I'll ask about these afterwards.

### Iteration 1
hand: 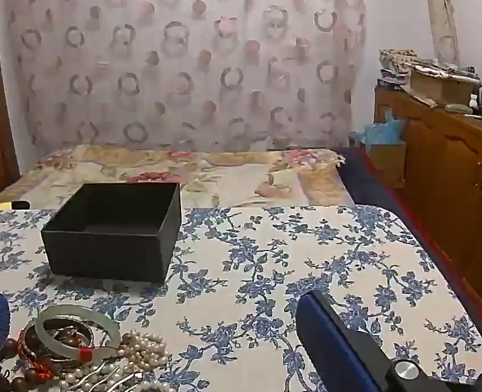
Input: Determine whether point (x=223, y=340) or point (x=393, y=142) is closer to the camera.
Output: Point (x=223, y=340)
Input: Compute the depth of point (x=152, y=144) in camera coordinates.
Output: 2.24 m

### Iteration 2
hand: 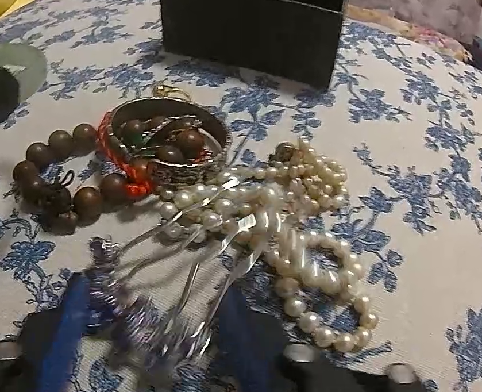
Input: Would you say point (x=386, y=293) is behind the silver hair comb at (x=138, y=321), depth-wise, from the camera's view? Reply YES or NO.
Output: YES
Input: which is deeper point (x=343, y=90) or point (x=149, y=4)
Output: Point (x=149, y=4)
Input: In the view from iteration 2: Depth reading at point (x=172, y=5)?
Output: 0.22 m
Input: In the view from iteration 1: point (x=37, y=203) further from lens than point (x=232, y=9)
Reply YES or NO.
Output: NO

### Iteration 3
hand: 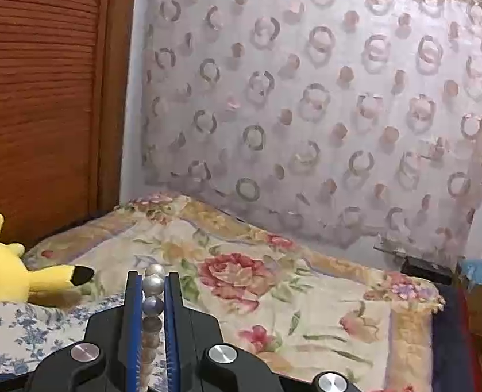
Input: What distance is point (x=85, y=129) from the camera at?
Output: 1.22 m

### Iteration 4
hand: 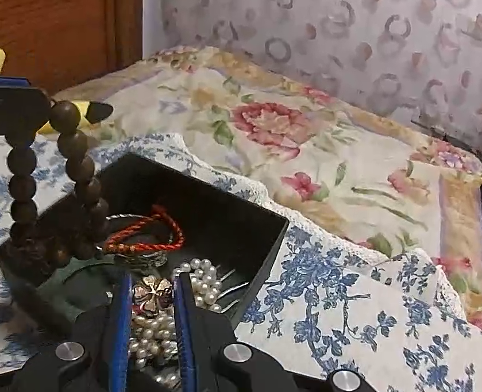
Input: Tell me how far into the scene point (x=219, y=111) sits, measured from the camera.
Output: 1.05 m
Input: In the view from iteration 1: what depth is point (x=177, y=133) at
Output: 2.22 m
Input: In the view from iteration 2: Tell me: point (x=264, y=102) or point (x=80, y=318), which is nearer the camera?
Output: Point (x=80, y=318)
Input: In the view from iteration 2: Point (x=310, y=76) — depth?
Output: 0.23 m
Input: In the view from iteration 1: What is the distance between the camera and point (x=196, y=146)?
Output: 2.27 m
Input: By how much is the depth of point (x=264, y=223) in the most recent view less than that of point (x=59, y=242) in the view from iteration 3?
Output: 0.80 m
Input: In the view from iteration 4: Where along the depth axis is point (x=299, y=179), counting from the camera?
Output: 0.85 m
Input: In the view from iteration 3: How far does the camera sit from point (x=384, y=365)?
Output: 0.86 m
